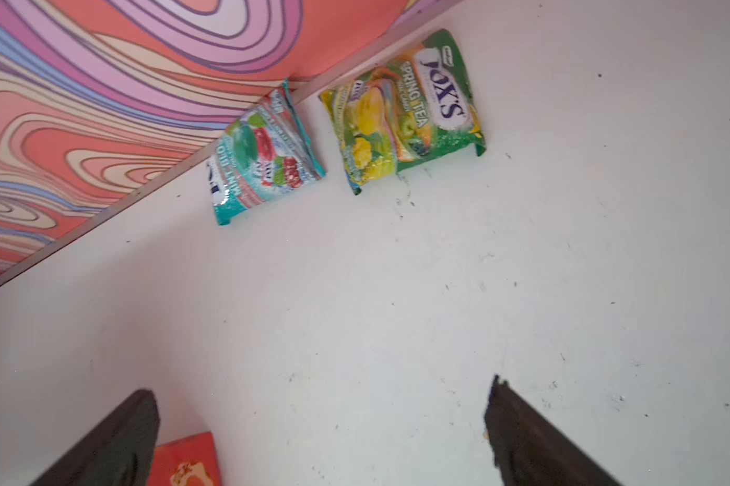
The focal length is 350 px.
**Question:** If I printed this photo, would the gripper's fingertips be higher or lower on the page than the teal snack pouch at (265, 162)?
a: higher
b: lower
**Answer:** b

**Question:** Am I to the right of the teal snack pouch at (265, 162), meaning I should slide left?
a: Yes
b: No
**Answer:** a

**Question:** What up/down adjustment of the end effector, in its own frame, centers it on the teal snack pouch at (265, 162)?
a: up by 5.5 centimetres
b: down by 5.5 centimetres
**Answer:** b

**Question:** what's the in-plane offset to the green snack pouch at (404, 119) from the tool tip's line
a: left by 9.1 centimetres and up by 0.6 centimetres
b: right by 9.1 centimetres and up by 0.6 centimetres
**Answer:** b

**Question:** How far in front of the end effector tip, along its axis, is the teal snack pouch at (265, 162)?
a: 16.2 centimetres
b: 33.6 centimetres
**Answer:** b

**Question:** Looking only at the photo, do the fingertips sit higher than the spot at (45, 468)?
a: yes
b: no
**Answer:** a

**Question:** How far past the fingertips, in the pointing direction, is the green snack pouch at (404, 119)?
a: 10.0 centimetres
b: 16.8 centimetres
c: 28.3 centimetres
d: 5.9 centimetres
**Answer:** c

